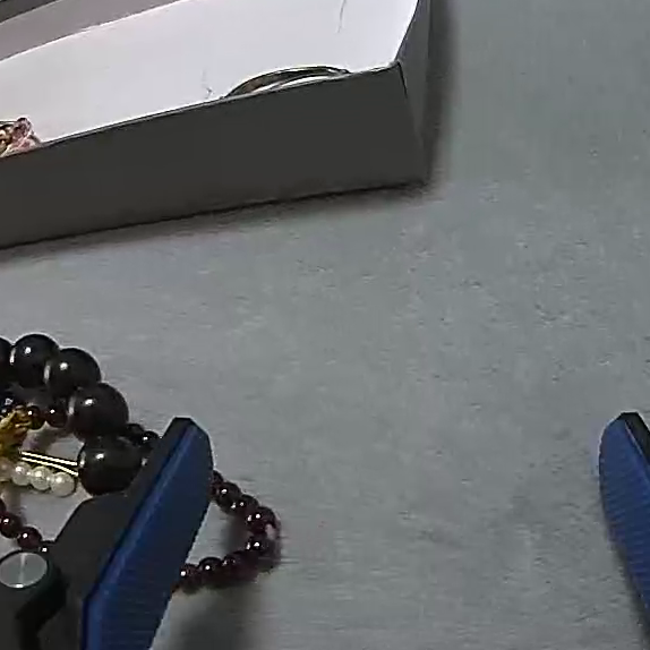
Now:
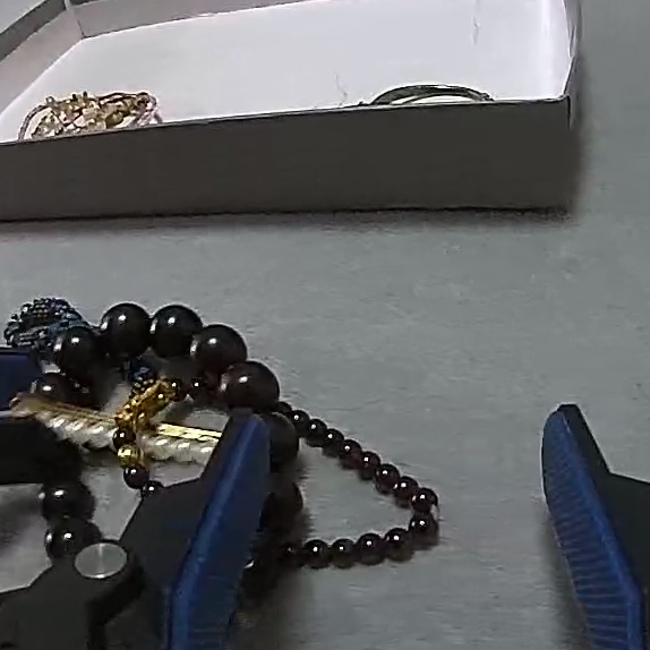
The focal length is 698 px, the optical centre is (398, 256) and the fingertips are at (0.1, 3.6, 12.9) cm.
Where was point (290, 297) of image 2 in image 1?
[146, 310]
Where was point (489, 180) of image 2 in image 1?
[341, 161]
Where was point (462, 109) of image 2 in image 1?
[308, 88]
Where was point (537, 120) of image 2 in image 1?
[378, 90]
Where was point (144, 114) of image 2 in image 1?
[22, 140]
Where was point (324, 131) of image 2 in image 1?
[180, 132]
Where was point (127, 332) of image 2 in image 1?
out of view
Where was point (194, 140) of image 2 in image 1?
[62, 159]
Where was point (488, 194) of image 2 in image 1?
[342, 175]
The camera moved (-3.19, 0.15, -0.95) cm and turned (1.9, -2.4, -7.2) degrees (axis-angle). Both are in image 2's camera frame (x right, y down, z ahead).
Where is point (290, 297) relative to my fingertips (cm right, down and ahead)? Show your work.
In image 1: (146, 310)
Lens distortion: too large to triangulate
Estimated depth ≈ 19.2 cm
Right of the camera = (x − centre x) × depth ÷ focal length = (290 − 398) × 19.2 ÷ 698 = -3.0 cm
Down from the camera = (y − centre y) × depth ÷ focal length = (297 − 256) × 19.2 ÷ 698 = 1.1 cm
Offset = (right, down, depth) − fingertips = (-3.0, 1.1, 19.2) − (0.1, 3.6, 12.9) = (-3.1, -2.5, 6.3) cm
Would the fingertips close on that exact spot? no
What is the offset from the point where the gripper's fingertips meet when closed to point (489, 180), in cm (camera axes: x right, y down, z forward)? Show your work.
In image 1: (341, 161)
Lens distortion: small
With the camera's turn undone = (341, 161) rotated by (-1.9, 2.4, 7.2) degrees = (381, 180)
Disparity in x = 381 − 489 = -108 px
Pixels from centre = 381 − 398 = -17 px
Depth = (focal length × move right − pixels from centre × move ahead) ÷ disparity = (698 × (-3.19) − (-17) × (-0.95)) ÷ (-108) = (-2226.62 − 16.15) ÷ (-108) = -2242.77 ÷ (-108) = 20.8 cm
Right of the camera = (x − centre x) × depth ÷ focal length = (489 − 398) × 20.8 ÷ 698 = 2.7 cm
Down from the camera = (y − centre y) × depth ÷ focal length = (180 − 256) × 20.8 ÷ 698 = -2.3 cm
Offset = (right, down, depth) − fingertips = (2.7, -2.3, 20.8) − (0.1, 3.6, 12.9) = (2.6, -5.9, 7.9) cm
Would the fingertips close on that exact spot? no
